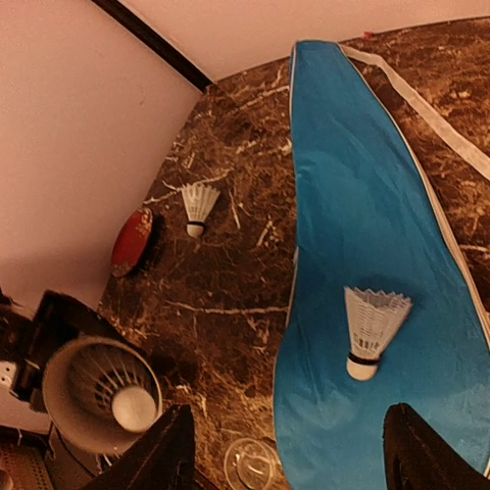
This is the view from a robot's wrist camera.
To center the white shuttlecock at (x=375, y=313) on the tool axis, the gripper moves 7 cm to the right and 9 cm down.
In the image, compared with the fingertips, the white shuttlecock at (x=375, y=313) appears higher.
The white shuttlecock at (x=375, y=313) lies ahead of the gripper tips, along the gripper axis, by 17 cm.
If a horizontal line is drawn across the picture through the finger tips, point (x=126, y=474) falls below it.
